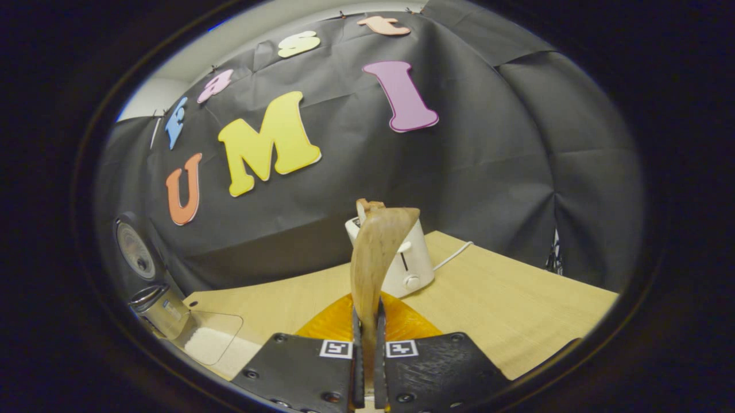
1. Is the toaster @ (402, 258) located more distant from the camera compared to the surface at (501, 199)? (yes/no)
no
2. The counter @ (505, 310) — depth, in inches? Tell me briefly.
Maybe 8.0 inches.
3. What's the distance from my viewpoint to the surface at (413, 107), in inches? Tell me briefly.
16.5 inches or so.
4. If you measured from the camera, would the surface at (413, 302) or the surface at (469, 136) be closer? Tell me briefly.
The surface at (413, 302).
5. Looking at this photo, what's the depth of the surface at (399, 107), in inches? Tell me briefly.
Looks like 16.6 inches.
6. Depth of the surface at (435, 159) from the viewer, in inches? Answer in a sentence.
It's 18.9 inches away.
